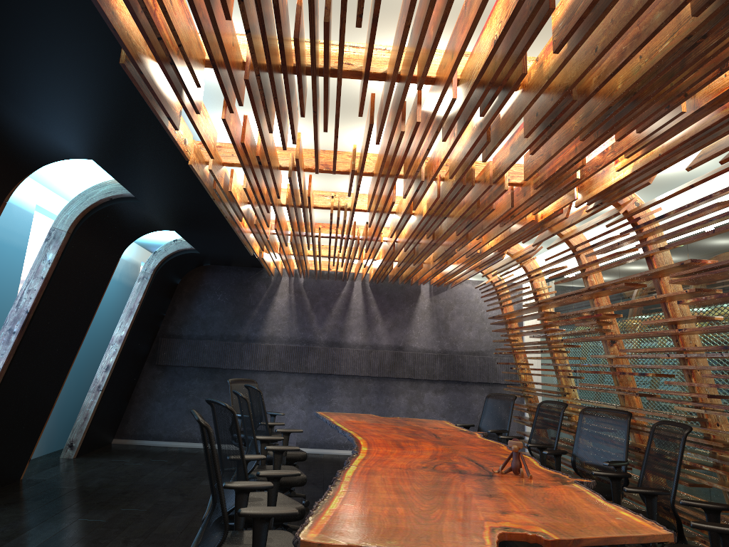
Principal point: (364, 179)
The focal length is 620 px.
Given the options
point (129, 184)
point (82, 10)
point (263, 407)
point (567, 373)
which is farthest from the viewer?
point (567, 373)

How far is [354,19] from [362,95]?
709 mm

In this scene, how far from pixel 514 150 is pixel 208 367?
27.1 feet

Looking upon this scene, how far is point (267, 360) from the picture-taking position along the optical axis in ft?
35.8

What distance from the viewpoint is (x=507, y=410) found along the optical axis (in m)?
7.98

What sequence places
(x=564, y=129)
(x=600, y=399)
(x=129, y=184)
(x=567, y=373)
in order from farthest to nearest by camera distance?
1. (x=600, y=399)
2. (x=567, y=373)
3. (x=129, y=184)
4. (x=564, y=129)

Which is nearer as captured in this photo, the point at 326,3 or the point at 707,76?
the point at 326,3

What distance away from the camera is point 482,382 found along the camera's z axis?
11024 mm

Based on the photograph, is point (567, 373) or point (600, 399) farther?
point (600, 399)

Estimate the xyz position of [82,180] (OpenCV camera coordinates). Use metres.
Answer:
(-3.60, 0.01, 7.98)

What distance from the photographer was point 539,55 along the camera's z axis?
10.6 feet

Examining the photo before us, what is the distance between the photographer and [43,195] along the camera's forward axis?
8.37 m

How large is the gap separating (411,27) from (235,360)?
8.44 meters

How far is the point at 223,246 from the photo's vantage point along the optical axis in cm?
912

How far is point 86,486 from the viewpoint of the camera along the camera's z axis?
7.08 meters

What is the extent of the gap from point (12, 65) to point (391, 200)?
3.24 m

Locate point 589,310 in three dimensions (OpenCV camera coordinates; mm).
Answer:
(2265, 1317, 6276)

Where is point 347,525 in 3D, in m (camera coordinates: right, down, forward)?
(-0.08, 1.56, 2.82)

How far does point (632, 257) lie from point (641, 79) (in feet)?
8.85

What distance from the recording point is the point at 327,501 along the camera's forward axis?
10.8 feet

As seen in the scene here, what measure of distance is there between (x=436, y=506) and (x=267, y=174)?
2.79 meters

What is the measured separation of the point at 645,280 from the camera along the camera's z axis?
214 inches

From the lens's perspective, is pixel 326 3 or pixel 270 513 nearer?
pixel 326 3
